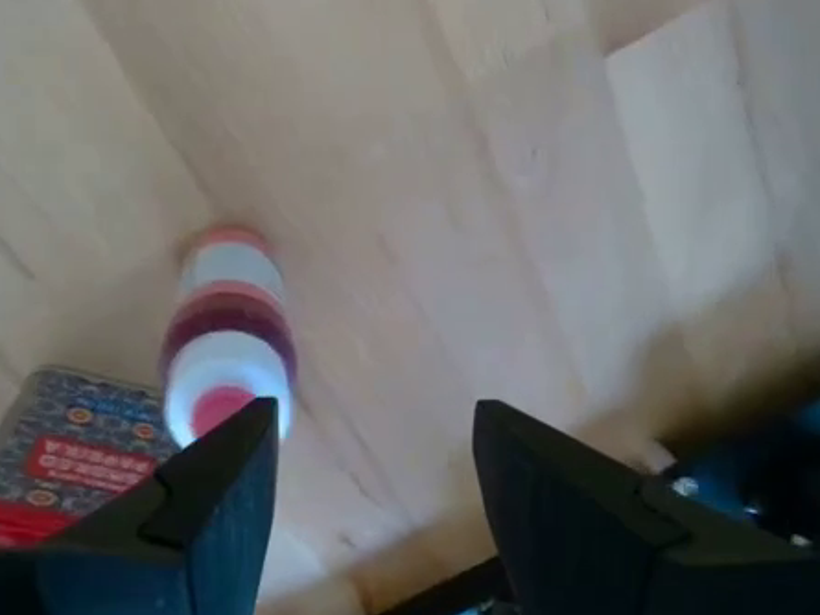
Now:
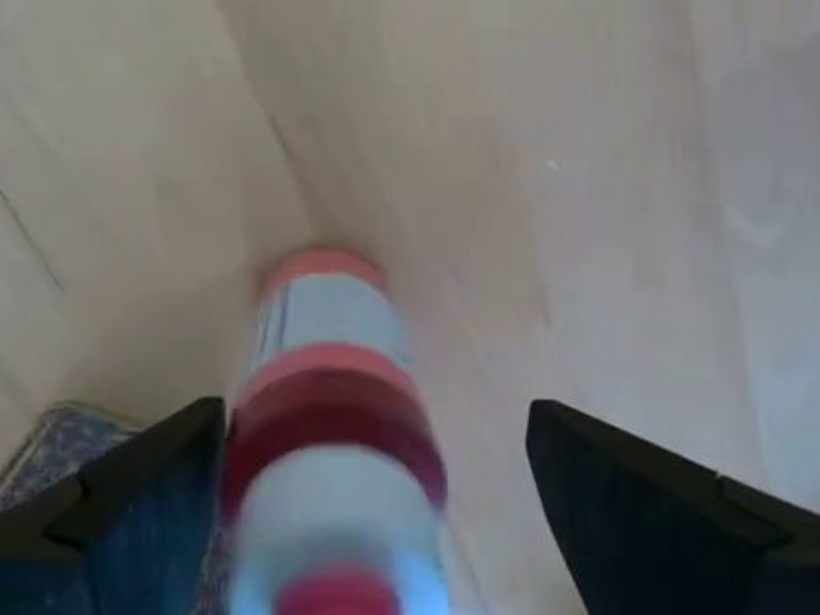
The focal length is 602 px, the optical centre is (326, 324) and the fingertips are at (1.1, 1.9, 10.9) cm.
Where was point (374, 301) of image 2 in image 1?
[256, 256]
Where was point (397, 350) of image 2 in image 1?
[276, 289]
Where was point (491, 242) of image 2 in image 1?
[340, 207]
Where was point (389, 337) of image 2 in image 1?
[271, 281]
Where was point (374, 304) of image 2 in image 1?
[255, 259]
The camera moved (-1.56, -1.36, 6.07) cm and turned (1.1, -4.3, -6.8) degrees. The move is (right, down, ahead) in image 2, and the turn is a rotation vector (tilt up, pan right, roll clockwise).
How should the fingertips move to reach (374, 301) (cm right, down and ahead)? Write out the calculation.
In image 1: (256, 256)
Lens distortion: small
With the camera's turn undone = (256, 256) rotated by (-1.1, 4.3, 6.8) degrees = (309, 263)
Shift in x = 309 - 374 = -65 px
Pixels from centre = 309 - 326 = -17 px
Depth = (focal length · move right - pixels from centre · move ahead) / shift = (602 · (-1.56) - (-17) · 6.07) / (-65) = (-939.12 - (-103.19)) / (-65) = -835.93 / (-65) = 12.9 cm
Right of the camera = (x - centre x) · depth / focal length = (374 - 326) · 12.9 / 602 = 1.0 cm
Down from the camera = (y - centre y) · depth / focal length = (301 - 324) · 12.9 / 602 = -0.5 cm
Offset = (right, down, depth) - fingertips = (1.0, -0.5, 12.9) - (1.1, 1.9, 10.9) = (-0.1, -2.4, 2.0) cm
Would closing now pinch that exact spot? no
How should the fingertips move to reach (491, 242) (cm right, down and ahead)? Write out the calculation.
In image 1: (340, 207)
Lens distortion: small
With the camera's turn undone = (340, 207) rotated by (-1.1, 4.3, 6.8) degrees = (398, 223)
Shift in x = 398 - 491 = -93 px
Pixels from centre = 398 - 326 = 72 px
Depth = (focal length · move right - pixels from centre · move ahead) / shift = (602 · (-1.56) - 72 · 6.07) / (-93) = (-939.12 - 437.04) / (-93) = -1376.16 / (-93) = 14.8 cm
Right of the camera = (x - centre x) · depth / focal length = (491 - 326) · 14.8 / 602 = 4.1 cm
Down from the camera = (y - centre y) · depth / focal length = (242 - 324) · 14.8 / 602 = -2.0 cm
Offset = (right, down, depth) - fingertips = (4.1, -2.0, 14.8) - (1.1, 1.9, 10.9) = (3.0, -3.9, 3.9) cm
Would closing now pinch that exact spot? no
